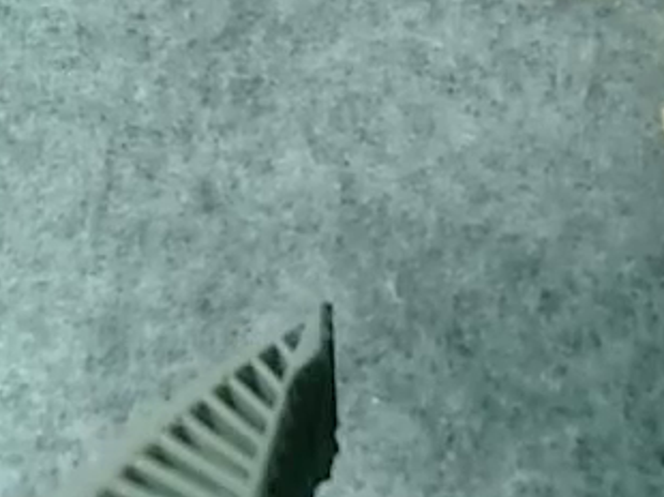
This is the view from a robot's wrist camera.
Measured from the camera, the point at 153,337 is 15.2 cm away.
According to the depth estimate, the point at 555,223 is 14.1 cm from the camera.
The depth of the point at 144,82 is 15.8 cm.
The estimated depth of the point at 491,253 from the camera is 14.2 cm.
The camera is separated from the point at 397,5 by 15.1 cm.
